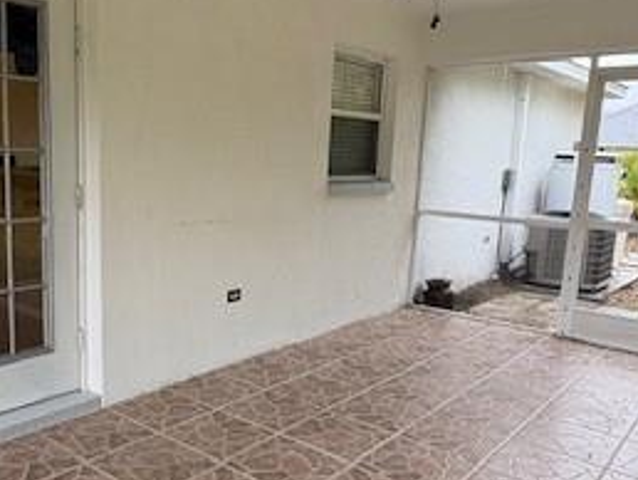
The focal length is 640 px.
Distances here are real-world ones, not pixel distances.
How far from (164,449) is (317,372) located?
53.6 inches

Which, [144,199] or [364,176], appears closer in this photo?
[144,199]

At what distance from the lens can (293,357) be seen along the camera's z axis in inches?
165

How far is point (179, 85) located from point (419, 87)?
2.72 meters

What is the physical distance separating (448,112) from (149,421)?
4073 mm

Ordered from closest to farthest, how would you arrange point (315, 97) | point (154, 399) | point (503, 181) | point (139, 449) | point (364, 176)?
point (139, 449) → point (154, 399) → point (315, 97) → point (364, 176) → point (503, 181)

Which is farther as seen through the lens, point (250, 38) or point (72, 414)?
point (250, 38)

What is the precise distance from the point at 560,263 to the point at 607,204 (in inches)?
75.6

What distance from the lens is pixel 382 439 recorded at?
121 inches

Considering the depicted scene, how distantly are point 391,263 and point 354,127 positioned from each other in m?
1.23

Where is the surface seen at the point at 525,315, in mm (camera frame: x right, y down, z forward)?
(1730, 668, 5852)

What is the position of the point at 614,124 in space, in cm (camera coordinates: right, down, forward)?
(202, -79, 487)

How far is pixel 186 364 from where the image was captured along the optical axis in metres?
3.63

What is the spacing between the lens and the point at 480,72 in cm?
626

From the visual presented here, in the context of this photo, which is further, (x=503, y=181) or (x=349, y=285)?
(x=503, y=181)

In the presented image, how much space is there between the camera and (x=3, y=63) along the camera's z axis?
261 centimetres

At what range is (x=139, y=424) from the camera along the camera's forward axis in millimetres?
2987

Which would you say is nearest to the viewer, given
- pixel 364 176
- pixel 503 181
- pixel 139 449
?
pixel 139 449

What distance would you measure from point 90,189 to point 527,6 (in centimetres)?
357

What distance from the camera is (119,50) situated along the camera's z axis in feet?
9.83

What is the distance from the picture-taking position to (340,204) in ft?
15.7

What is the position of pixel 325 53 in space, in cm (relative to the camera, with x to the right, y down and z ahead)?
(0, -125, 439)

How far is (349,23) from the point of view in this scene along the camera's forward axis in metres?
4.59
